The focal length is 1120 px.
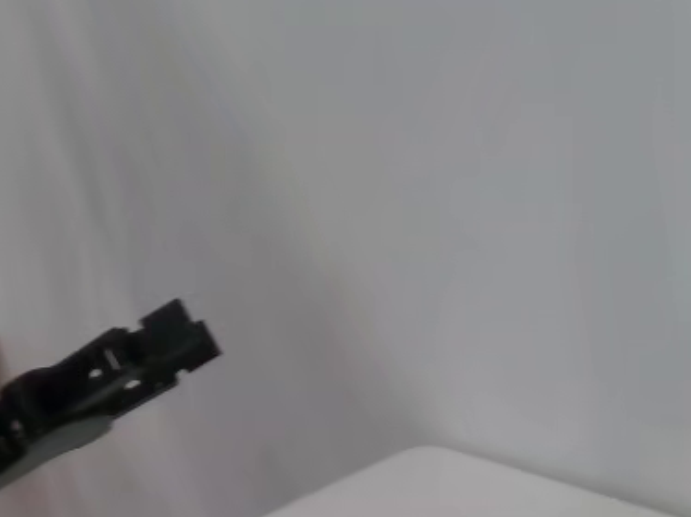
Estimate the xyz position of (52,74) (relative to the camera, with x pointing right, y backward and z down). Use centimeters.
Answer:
(-33.5, -126.4, -21.0)

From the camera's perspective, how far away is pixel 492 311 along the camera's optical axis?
78.9cm

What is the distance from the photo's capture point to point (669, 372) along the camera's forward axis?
680 mm

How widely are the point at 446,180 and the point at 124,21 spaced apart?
452 millimetres

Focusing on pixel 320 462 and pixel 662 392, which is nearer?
pixel 662 392

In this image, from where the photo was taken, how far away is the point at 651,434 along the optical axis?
0.709 metres

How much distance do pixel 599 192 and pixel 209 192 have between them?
18.78 inches

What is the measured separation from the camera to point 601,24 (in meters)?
0.630

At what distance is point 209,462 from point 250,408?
6.15 inches

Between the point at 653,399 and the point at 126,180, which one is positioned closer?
the point at 653,399

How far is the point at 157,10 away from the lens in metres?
1.023

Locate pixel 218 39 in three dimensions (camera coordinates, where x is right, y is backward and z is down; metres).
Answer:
(-0.109, -0.954, -0.188)

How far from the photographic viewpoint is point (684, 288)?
2.131 feet

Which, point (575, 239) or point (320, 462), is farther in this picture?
point (320, 462)

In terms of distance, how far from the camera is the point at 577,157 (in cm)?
67.8

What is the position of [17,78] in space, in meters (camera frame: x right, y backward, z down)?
(-0.401, -1.352, -0.221)

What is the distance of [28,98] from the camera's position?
1.345m

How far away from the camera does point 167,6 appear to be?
3.298 feet

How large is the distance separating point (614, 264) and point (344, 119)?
256 millimetres

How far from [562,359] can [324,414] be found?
12.98 inches

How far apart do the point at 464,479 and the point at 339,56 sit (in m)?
0.327
